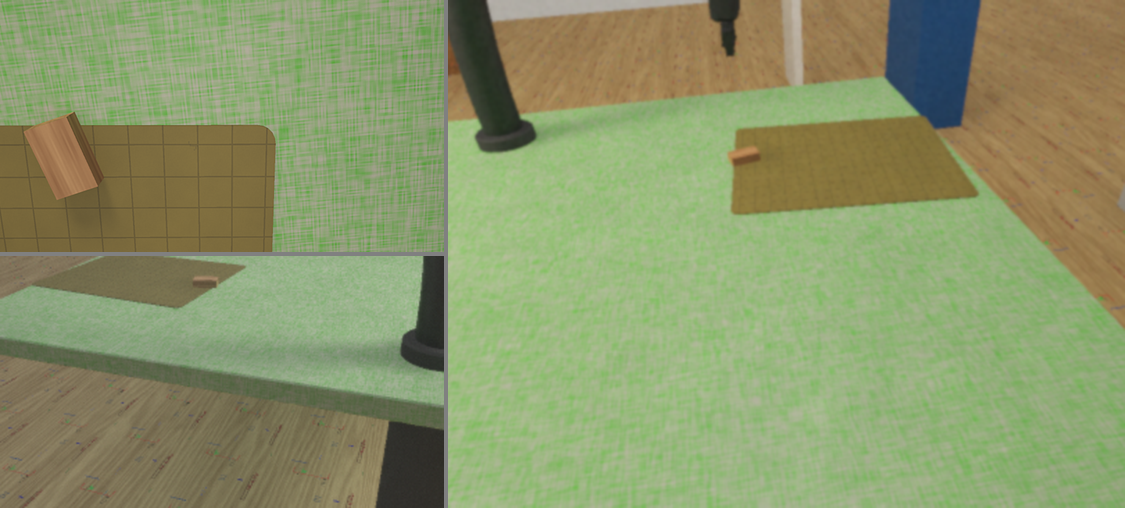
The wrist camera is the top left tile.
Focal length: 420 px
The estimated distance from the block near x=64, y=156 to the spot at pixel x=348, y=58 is 6.4in.
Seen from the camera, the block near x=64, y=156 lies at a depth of 8.9in.
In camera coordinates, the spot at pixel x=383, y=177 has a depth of 9.6in.
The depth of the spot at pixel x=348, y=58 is 8.9in.
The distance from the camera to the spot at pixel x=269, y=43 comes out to 8.8in.
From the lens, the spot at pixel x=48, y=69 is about 9.0in away.
